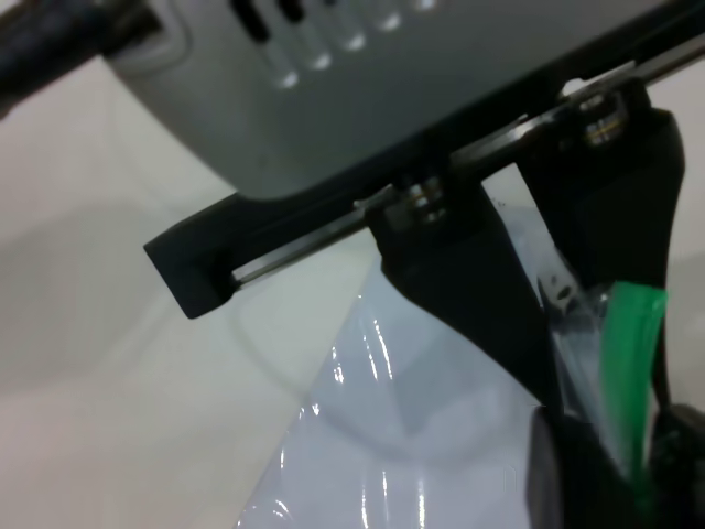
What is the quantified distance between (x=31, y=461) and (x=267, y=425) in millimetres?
123

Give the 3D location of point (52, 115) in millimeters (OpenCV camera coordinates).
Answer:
(-182, -96, 418)

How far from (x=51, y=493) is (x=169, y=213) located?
0.143 metres

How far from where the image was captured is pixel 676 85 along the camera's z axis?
27.2 centimetres

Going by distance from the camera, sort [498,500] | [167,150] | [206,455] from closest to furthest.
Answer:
1. [498,500]
2. [206,455]
3. [167,150]

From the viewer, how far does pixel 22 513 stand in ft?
1.009

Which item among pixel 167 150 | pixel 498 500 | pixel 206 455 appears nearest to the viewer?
pixel 498 500

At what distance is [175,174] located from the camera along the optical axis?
1.174ft

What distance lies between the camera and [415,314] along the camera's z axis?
0.894 feet

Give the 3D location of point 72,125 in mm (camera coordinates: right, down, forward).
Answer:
(-165, -87, 407)

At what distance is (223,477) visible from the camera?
276 millimetres

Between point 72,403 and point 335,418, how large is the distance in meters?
0.137

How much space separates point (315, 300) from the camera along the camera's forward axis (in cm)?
29.3

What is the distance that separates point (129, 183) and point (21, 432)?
138 mm

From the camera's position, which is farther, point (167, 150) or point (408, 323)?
point (167, 150)

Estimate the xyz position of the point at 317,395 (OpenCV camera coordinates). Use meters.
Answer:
(-0.012, 0.051, 0.274)

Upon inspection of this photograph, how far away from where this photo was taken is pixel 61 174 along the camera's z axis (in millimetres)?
392

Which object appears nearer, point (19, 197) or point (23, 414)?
point (23, 414)

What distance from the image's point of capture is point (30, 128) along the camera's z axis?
16.59 inches

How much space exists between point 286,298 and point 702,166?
0.571 ft

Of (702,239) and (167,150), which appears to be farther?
(167,150)

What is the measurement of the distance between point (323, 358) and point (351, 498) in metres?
0.057

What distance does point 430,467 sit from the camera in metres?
0.246
